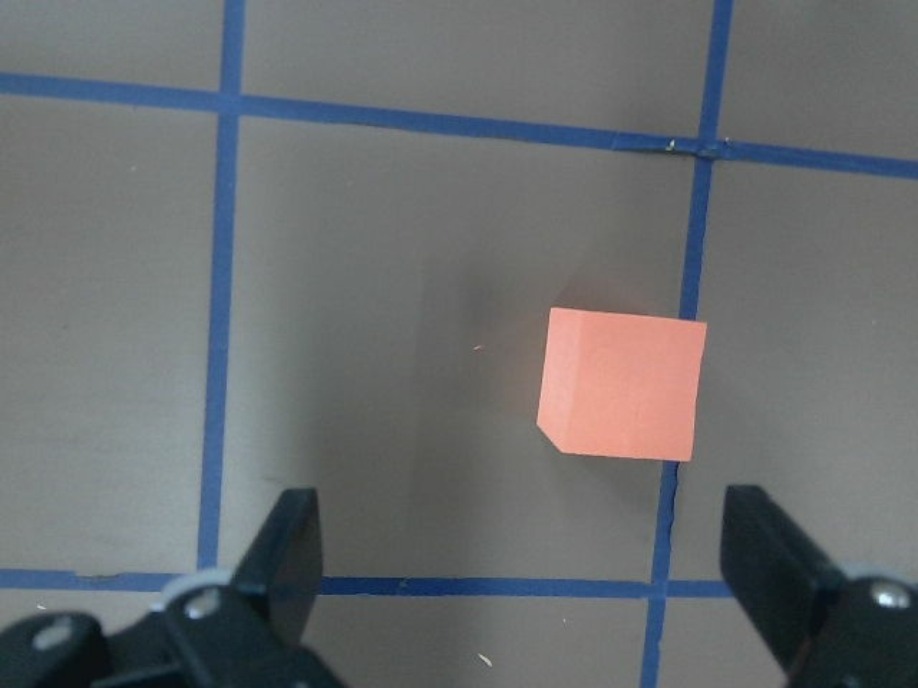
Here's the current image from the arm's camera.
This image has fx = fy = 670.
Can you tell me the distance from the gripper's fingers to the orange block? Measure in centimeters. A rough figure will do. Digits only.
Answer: 15
